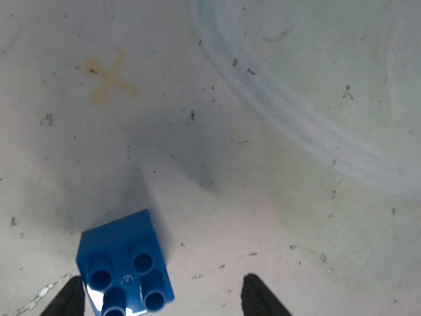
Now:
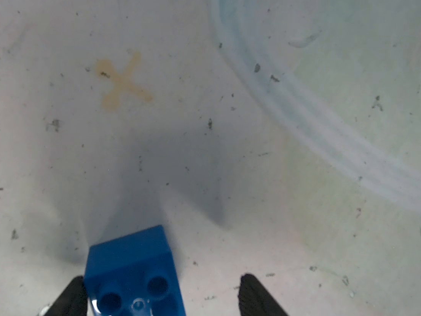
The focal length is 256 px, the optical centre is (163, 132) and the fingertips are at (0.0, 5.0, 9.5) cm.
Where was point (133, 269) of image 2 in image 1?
[120, 248]
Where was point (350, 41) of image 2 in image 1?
[321, 35]
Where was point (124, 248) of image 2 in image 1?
[114, 231]
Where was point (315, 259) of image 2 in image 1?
[294, 238]
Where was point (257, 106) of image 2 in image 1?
[236, 98]
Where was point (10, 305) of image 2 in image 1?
[11, 287]
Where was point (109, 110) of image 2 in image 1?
[98, 104]
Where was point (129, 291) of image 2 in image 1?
[118, 269]
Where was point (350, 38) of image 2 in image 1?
[321, 33]
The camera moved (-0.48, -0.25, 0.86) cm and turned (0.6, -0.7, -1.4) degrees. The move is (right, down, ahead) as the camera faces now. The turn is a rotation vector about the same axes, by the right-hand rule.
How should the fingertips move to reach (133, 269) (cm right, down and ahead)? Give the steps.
Match in image 1: (120, 248)
Lens distortion: small
Without the rotation = (120, 248) rotated by (-0.6, 0.7, 1.4) degrees = (120, 250)
Shift in y = 250 − 269 = -19 px
Pixels from centre = 250 − 132 = 118 px
Depth = (focal length × move down − pixels from centre × move ahead) / shift = (256 × (-0.25) − 118 × 0.86) / (-19) = (-64 − 101.48) / (-19) = -165.48 / (-19) = 8.7 cm
Right of the camera ≈ -1.0 cm
Down from the camera ≈ 4.3 cm
Offset = (right, down, depth) − fingertips = (-1.0, 4.3, 8.7) − (0.0, 5.0, 9.5) = (-1.0, -0.7, -0.8) cm
If I closed now, would that point be between the fingertips? maybe
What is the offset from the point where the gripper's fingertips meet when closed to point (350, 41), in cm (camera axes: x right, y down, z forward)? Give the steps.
Match in image 1: (321, 35)
Lens distortion: small
Without the rotation = (321, 35) rotated by (-0.6, 0.7, 1.4) degrees = (327, 41)
Shift in x = 327 − 350 = -23 px
Pixels from centre = 327 − 163 = 164 px
Depth = (focal length × move right − pixels from centre × move ahead) / shift = (256 × (-0.48) − 164 × 0.86) / (-23) = (-122.88 − 141.04) / (-23) = -263.92 / (-23) = 11.5 cm
Right of the camera ≈ 8.4 cm
Down from the camera ≈ -3.9 cm
Offset = (right, down, depth) − fingertips = (8.4, -3.9, 11.5) − (0.0, 5.0, 9.5) = (8.4, -8.9, 2.0) cm
If I closed now, would that point be between the fingertips? no
